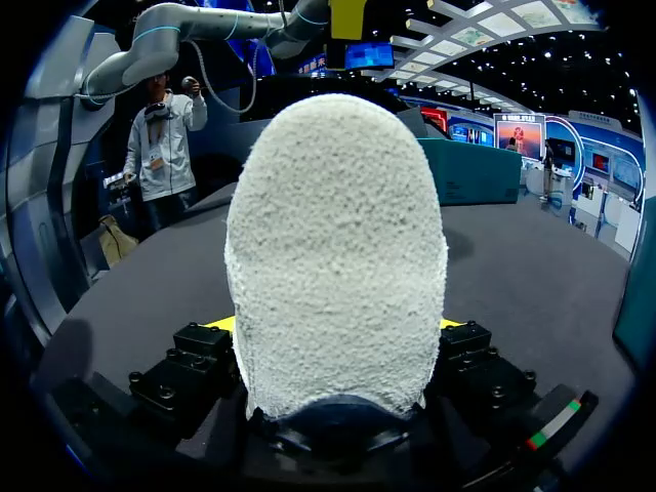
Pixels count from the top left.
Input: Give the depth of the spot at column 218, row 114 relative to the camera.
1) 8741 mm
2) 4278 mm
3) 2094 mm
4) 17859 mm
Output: 3) 2094 mm
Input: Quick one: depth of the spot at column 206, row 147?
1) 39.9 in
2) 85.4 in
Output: 2) 85.4 in
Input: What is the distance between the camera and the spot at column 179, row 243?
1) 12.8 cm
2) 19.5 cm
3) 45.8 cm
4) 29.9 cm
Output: 4) 29.9 cm
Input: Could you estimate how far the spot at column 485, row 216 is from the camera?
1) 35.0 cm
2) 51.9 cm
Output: 1) 35.0 cm
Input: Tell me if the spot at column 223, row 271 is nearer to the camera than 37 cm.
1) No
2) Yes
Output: 2) Yes
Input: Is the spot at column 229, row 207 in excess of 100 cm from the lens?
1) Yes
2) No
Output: 2) No
